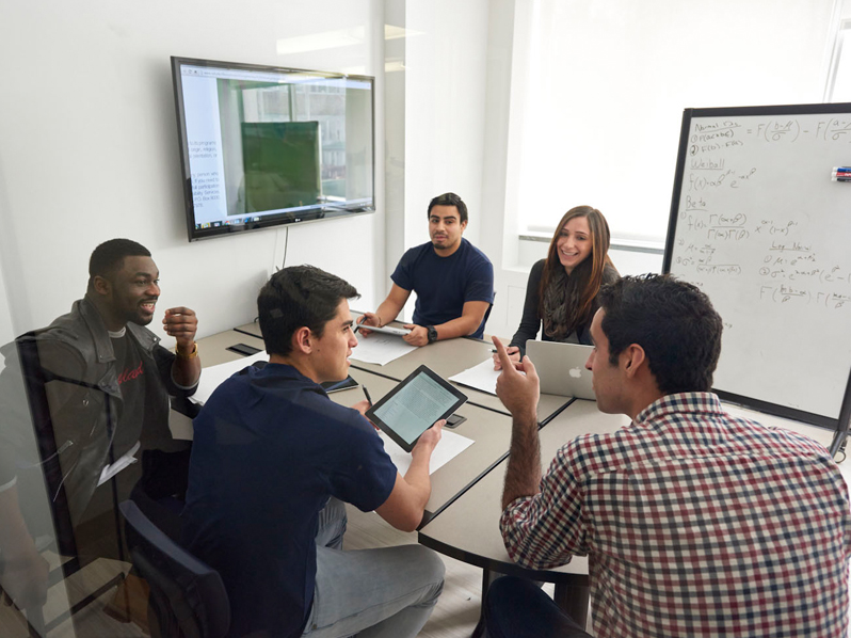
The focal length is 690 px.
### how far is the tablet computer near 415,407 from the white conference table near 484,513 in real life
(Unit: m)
The straight-line distance between the white conference table near 484,513 and the tablet computer near 415,407 is 0.37 m.

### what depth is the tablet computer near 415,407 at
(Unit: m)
From the lens, the tablet computer near 415,407 is about 1.83 m away.

